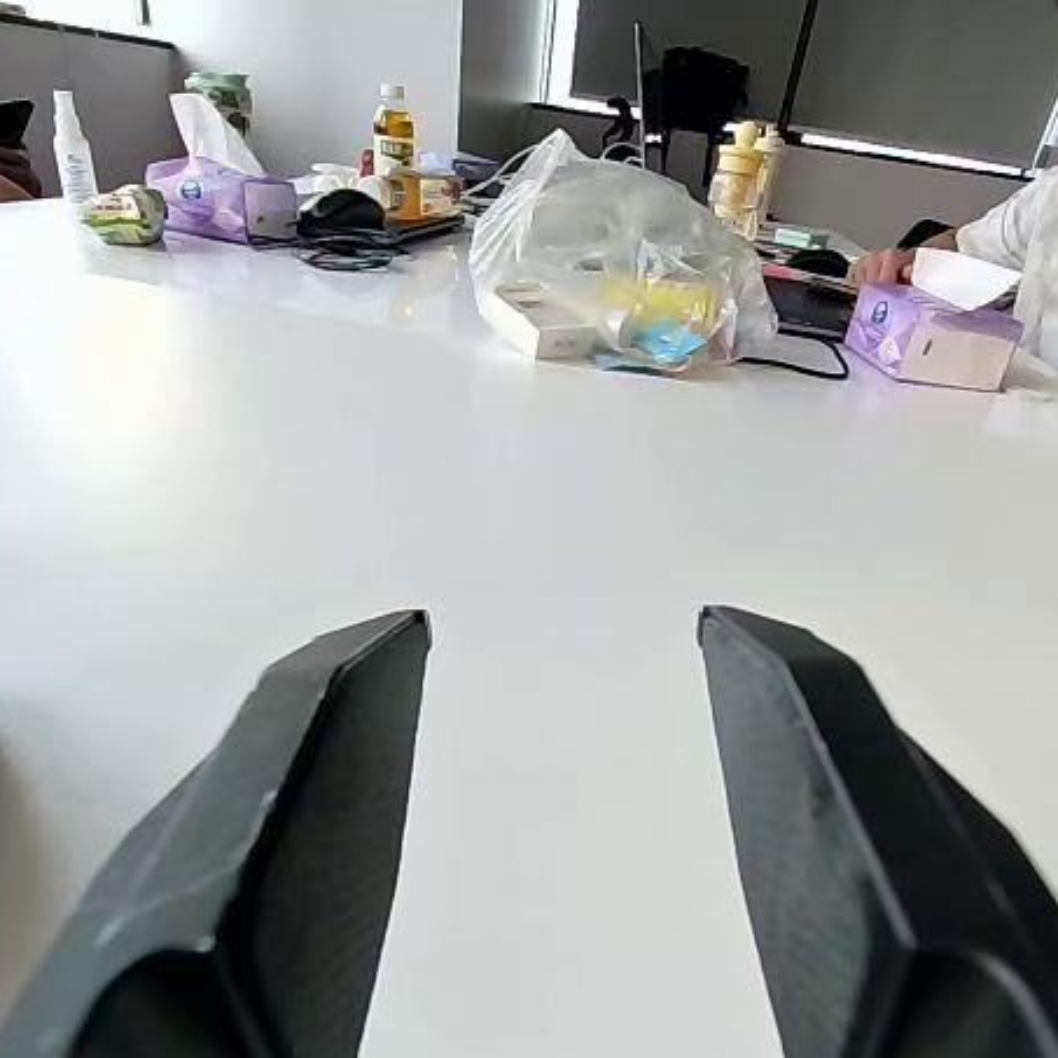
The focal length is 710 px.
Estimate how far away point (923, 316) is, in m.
0.63
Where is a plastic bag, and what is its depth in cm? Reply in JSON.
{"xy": [606, 232], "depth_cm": 56.9}
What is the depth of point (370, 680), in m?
0.08
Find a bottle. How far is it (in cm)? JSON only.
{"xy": [393, 120], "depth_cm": 100.9}
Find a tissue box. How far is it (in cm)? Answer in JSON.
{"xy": [912, 332], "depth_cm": 63.7}
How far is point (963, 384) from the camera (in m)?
0.66
